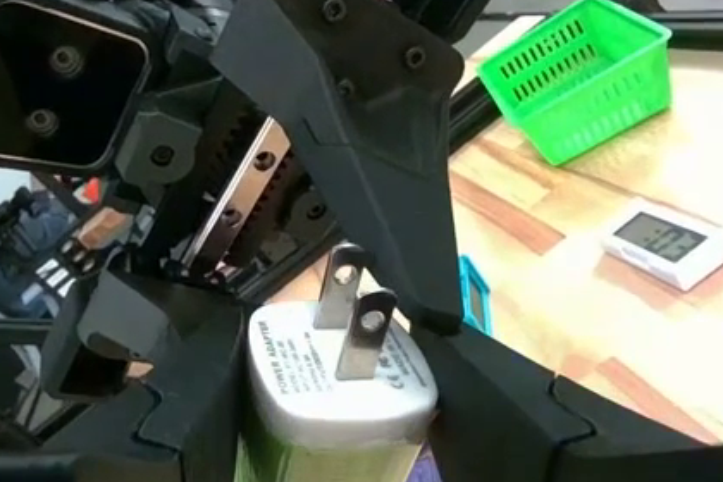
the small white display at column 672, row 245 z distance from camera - 0.30 meters
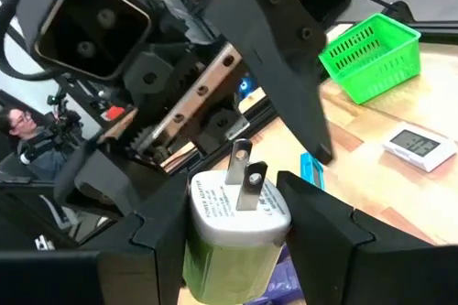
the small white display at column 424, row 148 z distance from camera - 0.29 meters
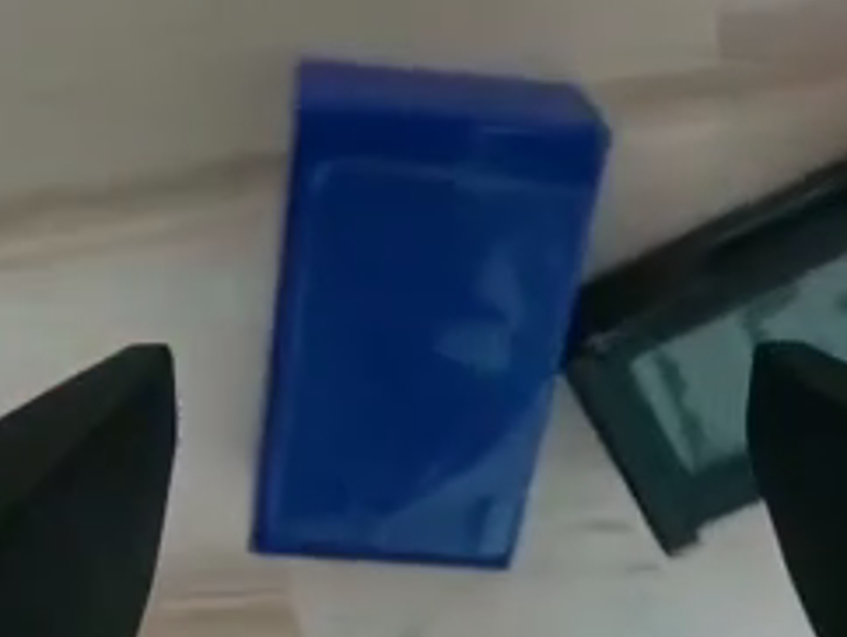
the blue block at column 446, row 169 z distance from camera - 0.12 meters
